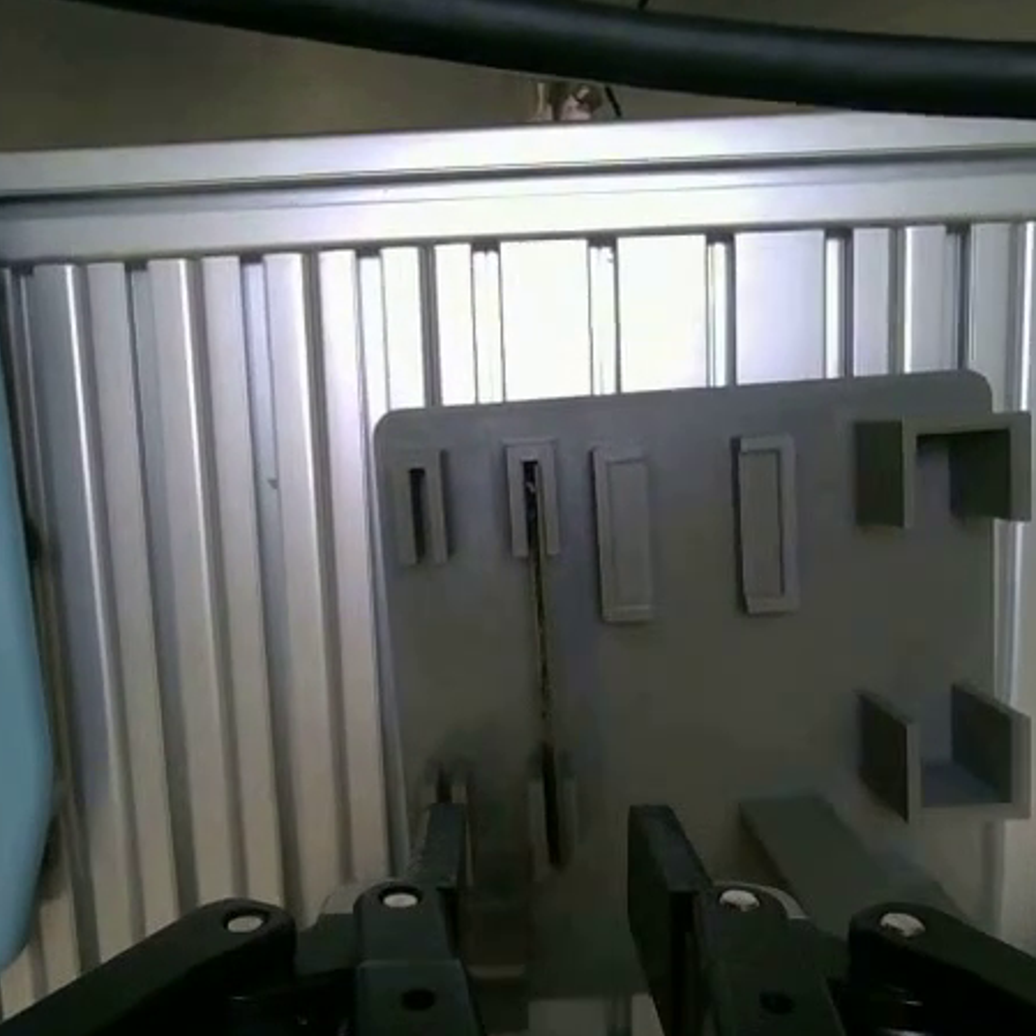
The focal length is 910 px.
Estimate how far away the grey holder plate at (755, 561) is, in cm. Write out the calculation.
Physical span ~ 20.8 cm
Opposite edges: (393, 710), (990, 668)
Span in pixels = sqrt((990 - 393)**2 + (710 - 668)**2) = 598 px
Depth = focal length * physical span / span in pixels = 910 * 20.8 / 598 = 31.7 cm
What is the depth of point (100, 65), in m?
1.125
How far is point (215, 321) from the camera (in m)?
0.312
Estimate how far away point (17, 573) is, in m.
0.285
